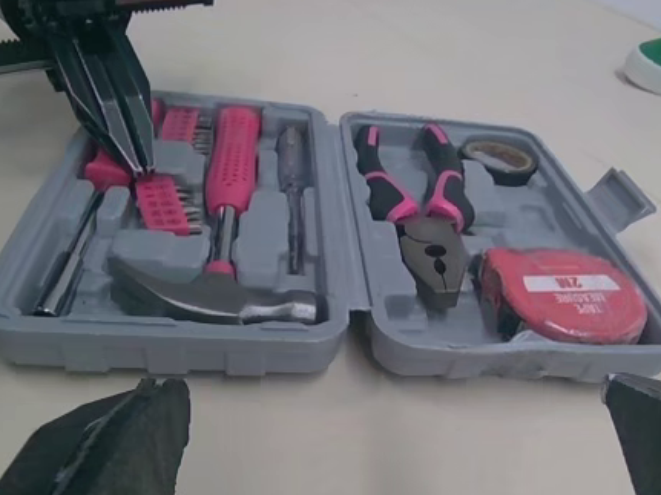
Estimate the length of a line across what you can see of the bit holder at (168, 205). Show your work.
Real size ~ 2.7 cm
Opposite edges: (138, 205), (201, 205)
Size in pixels = 201 - 138 = 63 px
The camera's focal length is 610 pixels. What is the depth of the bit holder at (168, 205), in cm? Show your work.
Distance = focal length * real size / size in pixels = 610 * 2.7 / 63 = 26.1 cm
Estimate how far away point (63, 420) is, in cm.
7.6
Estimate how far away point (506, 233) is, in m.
0.281
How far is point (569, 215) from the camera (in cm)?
30.9
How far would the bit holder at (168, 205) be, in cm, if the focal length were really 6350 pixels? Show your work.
Distance = focal length * real size / size in pixels = 6350 * 2.7 / 63 = 272.1 cm
